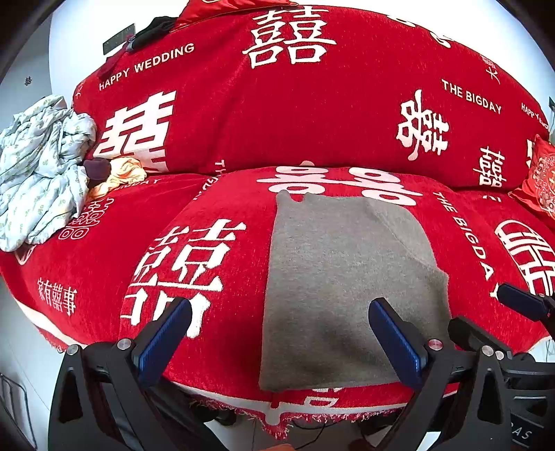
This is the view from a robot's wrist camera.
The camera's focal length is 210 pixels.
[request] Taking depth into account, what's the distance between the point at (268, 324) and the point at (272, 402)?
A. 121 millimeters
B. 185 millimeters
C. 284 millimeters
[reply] A
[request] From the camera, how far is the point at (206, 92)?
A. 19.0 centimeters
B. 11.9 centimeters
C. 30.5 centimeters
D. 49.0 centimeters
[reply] D
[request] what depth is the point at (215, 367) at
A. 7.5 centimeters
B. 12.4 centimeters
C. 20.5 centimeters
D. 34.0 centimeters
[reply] C
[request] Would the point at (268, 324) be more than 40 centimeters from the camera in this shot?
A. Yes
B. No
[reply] B
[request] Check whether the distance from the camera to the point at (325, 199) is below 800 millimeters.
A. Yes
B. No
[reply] A
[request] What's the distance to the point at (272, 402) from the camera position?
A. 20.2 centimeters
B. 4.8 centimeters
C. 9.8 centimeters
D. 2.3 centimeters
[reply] A
